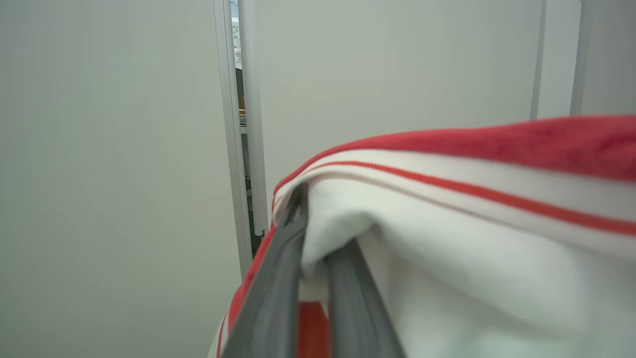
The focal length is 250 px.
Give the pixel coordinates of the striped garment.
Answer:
(472,213)

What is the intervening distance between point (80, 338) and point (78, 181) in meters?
0.353

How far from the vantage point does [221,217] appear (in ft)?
1.846

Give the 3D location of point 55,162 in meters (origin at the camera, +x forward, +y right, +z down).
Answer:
(0.422, -0.475, -0.025)

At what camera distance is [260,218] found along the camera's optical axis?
0.601 metres

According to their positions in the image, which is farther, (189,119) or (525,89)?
(525,89)

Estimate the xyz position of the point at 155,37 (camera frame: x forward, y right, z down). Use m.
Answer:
(0.441, -0.298, -0.258)

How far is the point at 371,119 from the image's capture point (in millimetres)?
627

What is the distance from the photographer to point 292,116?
1.830 feet

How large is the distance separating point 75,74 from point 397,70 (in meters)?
0.666

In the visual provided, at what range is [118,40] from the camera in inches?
16.56

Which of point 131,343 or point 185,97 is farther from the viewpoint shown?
point 131,343

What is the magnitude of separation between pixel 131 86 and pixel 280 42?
29.8 centimetres

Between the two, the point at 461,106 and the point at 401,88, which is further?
the point at 461,106

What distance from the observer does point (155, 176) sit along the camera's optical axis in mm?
493

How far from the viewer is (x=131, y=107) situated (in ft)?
1.480

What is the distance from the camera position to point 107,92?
1.416 feet

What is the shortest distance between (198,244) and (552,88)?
96.5 centimetres
